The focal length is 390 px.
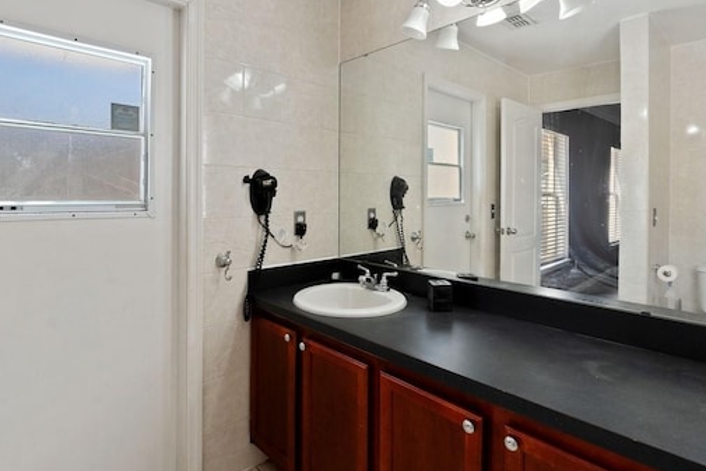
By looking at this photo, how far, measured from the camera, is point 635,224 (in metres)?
1.30

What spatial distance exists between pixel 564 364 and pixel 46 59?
1917 mm

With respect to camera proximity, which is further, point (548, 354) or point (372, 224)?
point (372, 224)

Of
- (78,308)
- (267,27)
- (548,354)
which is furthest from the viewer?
(267,27)

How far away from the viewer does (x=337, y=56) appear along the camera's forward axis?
215 centimetres

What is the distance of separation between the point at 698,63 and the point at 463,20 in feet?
2.76

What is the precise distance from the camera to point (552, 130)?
4.87 feet

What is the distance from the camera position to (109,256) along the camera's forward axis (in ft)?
4.85

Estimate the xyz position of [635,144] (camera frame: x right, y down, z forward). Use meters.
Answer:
(0.89, -0.29, 1.27)

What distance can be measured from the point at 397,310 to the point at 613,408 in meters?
0.79

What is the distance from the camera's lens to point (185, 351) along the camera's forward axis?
165cm

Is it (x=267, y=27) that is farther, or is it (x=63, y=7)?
(x=267, y=27)

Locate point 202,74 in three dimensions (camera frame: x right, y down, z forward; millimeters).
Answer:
(-635, -676, 1583)

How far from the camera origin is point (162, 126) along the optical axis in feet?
5.15

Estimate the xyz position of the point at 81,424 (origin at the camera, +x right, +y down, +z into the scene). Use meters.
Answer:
(-1.02, 0.70, 1.46)

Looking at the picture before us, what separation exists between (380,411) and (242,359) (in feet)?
2.68

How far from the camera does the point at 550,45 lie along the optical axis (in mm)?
1453

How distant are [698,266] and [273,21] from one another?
1895 mm

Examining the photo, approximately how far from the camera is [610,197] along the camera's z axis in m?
1.35

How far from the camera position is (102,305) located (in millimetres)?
1478

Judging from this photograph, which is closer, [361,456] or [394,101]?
[361,456]

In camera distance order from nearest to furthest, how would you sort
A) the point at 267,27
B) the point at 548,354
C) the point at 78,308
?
1. the point at 548,354
2. the point at 78,308
3. the point at 267,27

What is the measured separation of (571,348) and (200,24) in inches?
71.6
